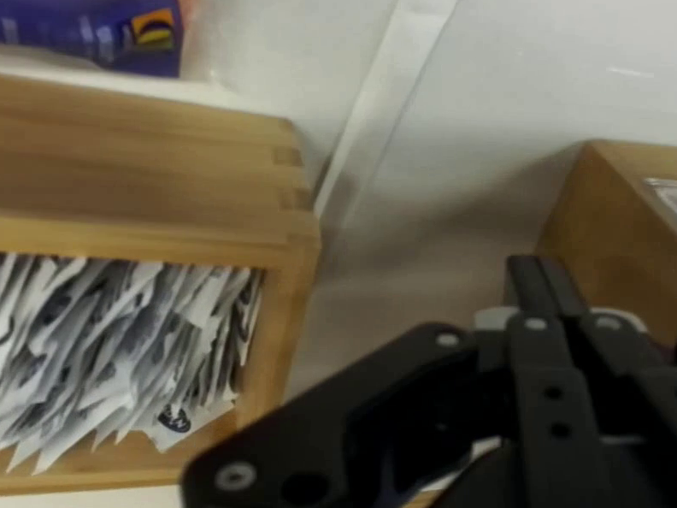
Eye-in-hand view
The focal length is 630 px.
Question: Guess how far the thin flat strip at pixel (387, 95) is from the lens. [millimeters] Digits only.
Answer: 191

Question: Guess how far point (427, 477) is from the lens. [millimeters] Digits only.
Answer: 117

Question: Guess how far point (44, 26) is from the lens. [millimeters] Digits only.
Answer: 142

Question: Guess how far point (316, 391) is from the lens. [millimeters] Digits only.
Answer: 107

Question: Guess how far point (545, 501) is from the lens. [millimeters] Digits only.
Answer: 71

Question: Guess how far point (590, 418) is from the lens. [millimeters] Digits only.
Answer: 88

